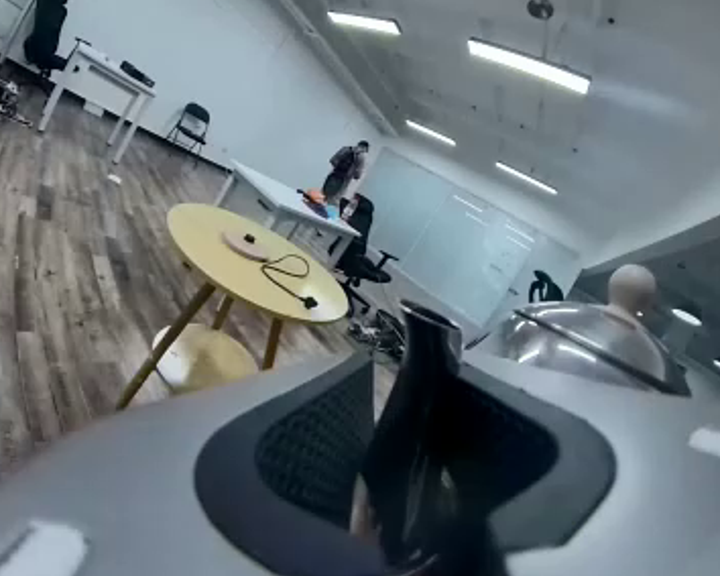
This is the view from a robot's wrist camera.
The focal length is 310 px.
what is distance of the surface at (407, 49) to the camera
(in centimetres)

426.7 cm

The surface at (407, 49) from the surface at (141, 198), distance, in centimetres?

477.5 cm

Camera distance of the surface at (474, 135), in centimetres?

553.2 cm

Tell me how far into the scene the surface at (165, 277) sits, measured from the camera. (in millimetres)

1790 mm

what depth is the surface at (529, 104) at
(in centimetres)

373.1 cm

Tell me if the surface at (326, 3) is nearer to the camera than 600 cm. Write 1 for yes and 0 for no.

1

